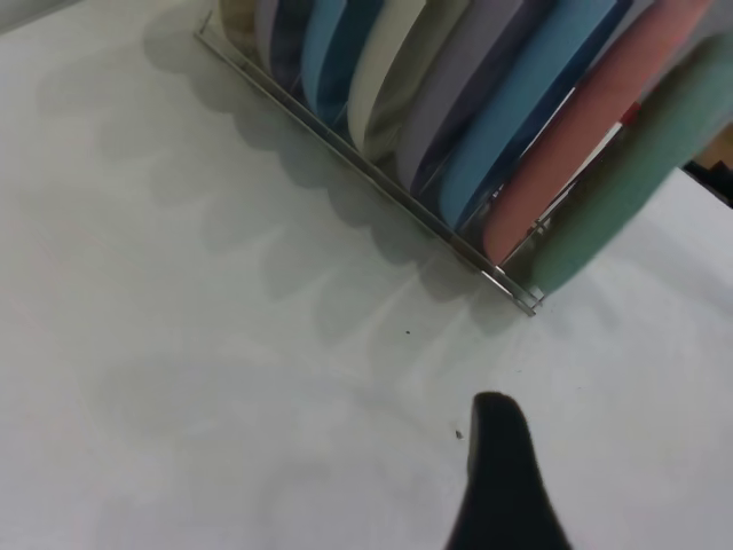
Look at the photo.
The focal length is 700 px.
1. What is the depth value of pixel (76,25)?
around 42.0 centimeters
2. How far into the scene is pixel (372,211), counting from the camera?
around 45.9 centimeters
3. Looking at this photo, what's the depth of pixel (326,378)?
around 35.7 centimeters
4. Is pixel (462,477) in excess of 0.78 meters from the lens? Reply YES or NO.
NO
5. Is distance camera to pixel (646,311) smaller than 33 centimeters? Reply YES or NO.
NO
